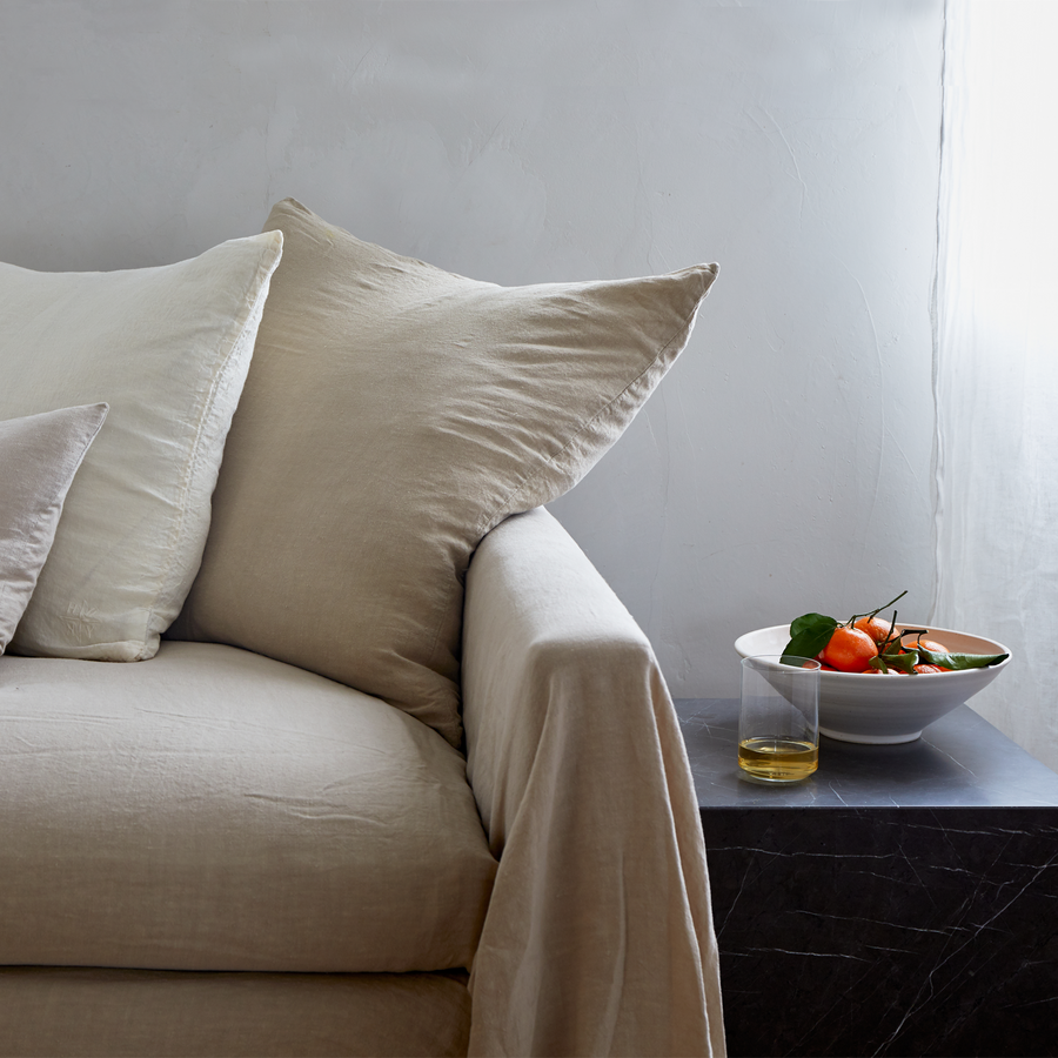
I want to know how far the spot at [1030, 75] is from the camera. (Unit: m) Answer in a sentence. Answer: The spot at [1030, 75] sits about 1.45 metres away.
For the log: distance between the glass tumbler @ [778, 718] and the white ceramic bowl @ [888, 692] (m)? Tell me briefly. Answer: About 0.10 metres apart.
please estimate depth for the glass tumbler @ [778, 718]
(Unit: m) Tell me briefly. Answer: About 1.26 metres.
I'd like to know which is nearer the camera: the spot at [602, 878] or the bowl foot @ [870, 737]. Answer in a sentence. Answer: That's the spot at [602, 878].
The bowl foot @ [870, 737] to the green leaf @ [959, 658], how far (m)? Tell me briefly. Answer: Close to 0.11 metres.
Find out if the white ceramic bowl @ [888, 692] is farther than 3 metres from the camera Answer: No.
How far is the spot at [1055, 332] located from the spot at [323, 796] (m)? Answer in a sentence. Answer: I'd say 0.84 metres.
